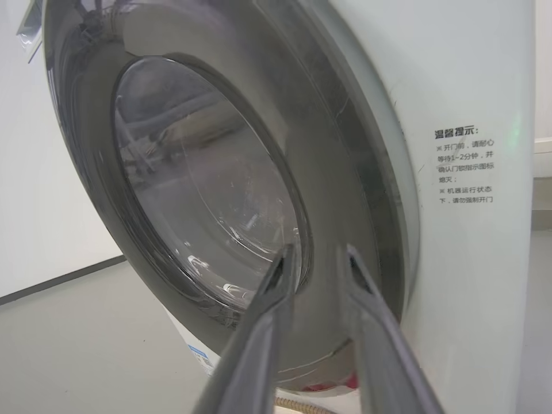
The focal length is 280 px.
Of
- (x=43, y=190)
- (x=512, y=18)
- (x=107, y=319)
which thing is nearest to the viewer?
(x=512, y=18)

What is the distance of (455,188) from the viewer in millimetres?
170

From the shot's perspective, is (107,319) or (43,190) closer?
(107,319)

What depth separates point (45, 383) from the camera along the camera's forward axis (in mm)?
984

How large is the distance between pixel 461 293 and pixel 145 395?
87.3 cm

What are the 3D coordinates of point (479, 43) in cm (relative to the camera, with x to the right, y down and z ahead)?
(10.2, -8.3, 13.6)

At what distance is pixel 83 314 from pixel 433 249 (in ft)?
5.356

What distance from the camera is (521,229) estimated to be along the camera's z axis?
6.15 inches

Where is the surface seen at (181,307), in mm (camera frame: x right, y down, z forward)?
(-148, 159, 451)

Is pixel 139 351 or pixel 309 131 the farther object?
pixel 139 351

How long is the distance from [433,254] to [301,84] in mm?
150

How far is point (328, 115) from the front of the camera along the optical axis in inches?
6.46

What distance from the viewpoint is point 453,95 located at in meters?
0.152

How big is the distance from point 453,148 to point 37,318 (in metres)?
1.943

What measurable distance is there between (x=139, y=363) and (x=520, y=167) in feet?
3.566

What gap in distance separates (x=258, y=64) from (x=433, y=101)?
0.105 m

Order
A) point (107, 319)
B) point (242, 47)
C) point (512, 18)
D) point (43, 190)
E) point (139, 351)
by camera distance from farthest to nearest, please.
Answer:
point (43, 190), point (107, 319), point (139, 351), point (242, 47), point (512, 18)

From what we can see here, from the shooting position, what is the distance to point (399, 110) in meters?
0.178

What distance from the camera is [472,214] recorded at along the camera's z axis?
169mm

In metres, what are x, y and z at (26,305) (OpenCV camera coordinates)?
(-1.414, 0.558, 1.675)

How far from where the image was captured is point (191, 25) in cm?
19.3

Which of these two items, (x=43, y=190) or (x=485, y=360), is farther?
(x=43, y=190)

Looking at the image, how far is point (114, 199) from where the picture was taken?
0.439 m
